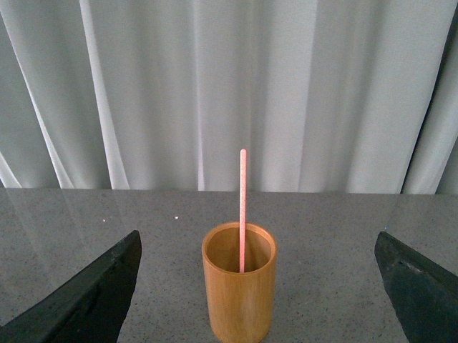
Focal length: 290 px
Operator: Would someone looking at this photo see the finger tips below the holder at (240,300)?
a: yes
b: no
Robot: b
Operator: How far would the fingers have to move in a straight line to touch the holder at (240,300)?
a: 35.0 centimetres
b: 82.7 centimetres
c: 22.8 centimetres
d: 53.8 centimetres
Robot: c
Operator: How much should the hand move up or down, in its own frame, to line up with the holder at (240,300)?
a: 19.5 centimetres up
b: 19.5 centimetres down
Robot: b
